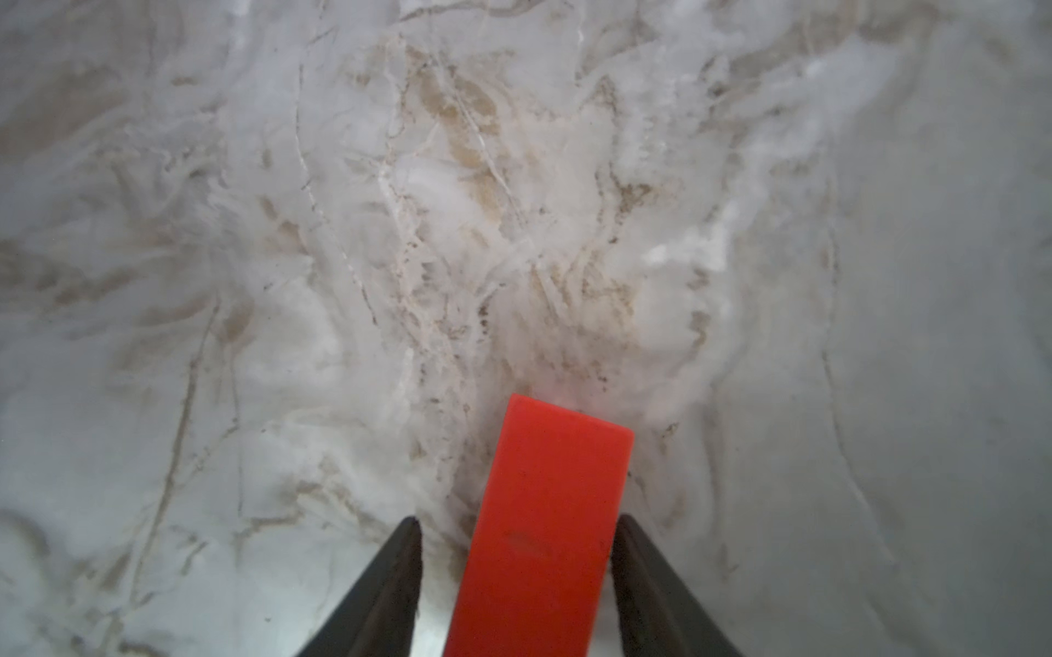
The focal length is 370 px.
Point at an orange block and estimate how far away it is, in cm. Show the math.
Pixel: (527, 600)
Edges: (476, 524), (607, 557)
Span in the image = √((607 - 476)² + (557 - 524)²) = 135 px
True span ≈ 3.0 cm
Depth = focal length × true span / span in the image = 370 × 3.0 / 135 = 8.2 cm
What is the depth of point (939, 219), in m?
0.11
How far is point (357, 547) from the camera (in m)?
0.11
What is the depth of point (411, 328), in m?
0.12
